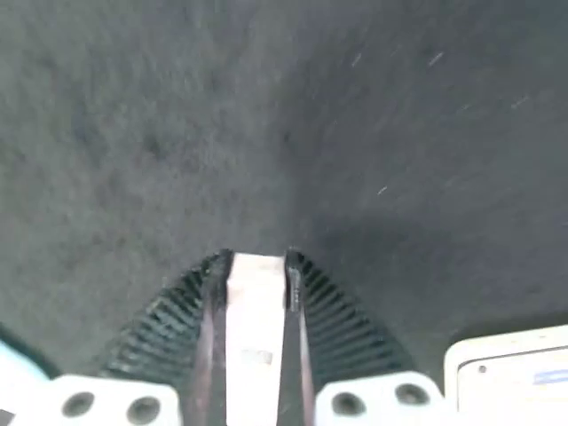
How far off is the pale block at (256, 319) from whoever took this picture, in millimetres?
125 millimetres

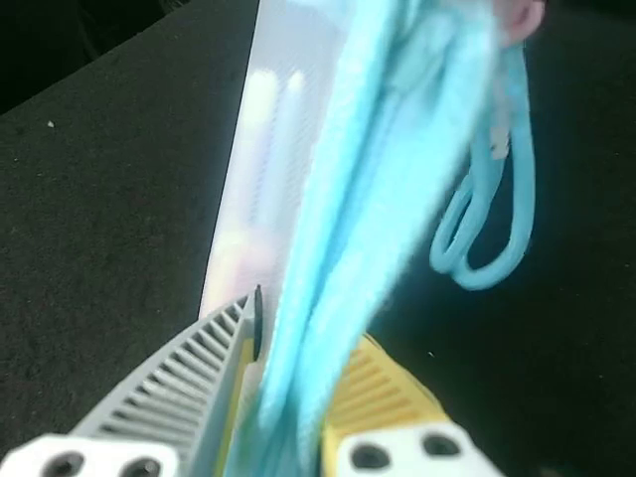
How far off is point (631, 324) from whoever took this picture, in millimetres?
211 millimetres

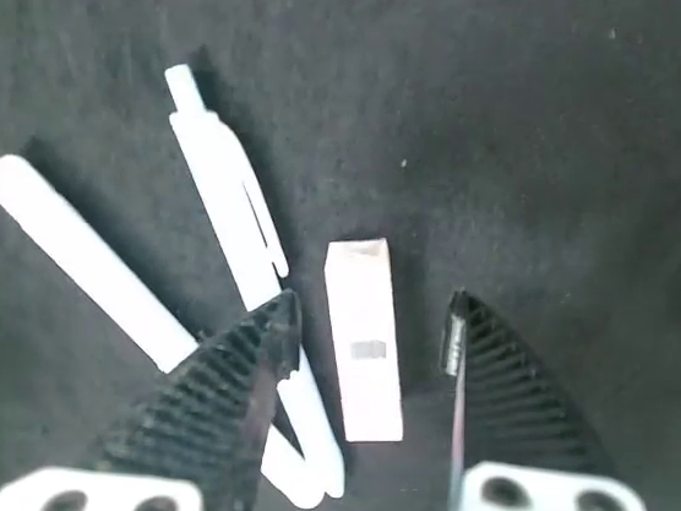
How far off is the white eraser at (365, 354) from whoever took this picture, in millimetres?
151 millimetres

